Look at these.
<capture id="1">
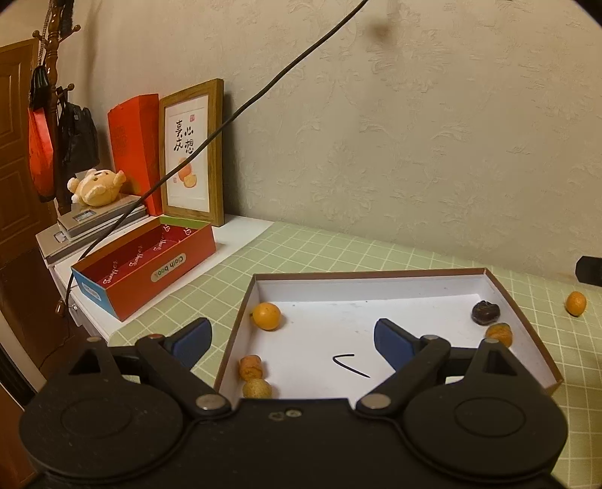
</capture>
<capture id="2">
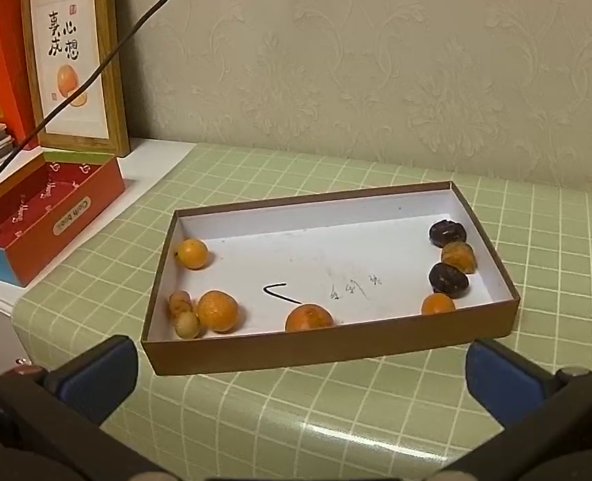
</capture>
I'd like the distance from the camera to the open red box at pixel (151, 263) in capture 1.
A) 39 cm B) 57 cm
A
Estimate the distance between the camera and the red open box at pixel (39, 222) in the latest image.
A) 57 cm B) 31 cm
A
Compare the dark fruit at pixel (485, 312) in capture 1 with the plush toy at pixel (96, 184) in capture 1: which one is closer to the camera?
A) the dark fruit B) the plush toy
A
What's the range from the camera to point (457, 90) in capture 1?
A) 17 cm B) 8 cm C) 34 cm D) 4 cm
C
